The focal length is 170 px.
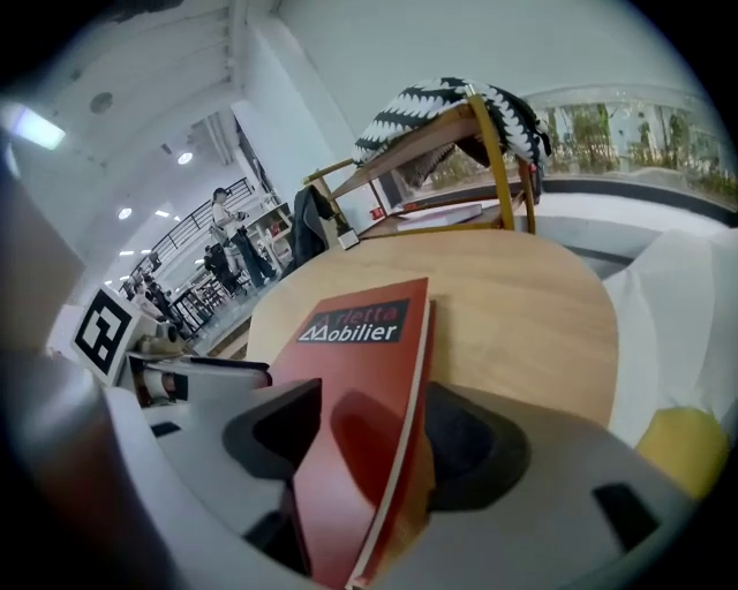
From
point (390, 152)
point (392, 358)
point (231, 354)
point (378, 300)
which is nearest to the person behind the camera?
point (392, 358)

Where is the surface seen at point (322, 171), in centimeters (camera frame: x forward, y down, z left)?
(64.0, -54.5, 22.5)

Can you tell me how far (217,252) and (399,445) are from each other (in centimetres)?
431.2

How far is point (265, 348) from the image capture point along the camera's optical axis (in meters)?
0.295

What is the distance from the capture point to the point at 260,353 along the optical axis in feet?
0.954

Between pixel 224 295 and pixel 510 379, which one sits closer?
pixel 510 379

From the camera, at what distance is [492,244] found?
23.8 cm

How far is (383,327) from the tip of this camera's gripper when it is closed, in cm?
5.1

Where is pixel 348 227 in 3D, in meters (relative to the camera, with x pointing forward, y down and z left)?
(0.618, -0.258, 0.095)

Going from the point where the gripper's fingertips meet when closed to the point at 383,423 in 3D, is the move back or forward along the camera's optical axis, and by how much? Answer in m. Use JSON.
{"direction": "back", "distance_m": 0.022}

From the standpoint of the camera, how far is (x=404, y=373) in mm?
105

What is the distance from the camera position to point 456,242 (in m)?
0.300

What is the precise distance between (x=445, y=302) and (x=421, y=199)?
3.437 feet

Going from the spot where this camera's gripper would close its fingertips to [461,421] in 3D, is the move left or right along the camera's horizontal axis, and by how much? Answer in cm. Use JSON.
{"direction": "right", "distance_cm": 4.3}

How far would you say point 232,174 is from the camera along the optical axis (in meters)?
4.006

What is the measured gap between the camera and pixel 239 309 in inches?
76.35

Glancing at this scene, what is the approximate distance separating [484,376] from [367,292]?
0.490ft

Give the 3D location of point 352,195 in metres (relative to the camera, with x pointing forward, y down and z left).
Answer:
(1.076, -0.688, 0.149)

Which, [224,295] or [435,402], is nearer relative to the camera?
[435,402]

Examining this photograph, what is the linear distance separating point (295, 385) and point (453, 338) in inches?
5.20

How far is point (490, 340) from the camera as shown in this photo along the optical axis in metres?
0.127

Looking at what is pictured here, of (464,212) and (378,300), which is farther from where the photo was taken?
(464,212)

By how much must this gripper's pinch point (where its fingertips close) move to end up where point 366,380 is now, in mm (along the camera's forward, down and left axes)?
(6, 5, -1)

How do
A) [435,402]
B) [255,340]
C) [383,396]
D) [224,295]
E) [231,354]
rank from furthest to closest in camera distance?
[224,295], [231,354], [255,340], [383,396], [435,402]

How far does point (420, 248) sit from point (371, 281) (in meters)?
0.127

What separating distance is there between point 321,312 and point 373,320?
0.093 meters

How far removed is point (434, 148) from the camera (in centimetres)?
44.3
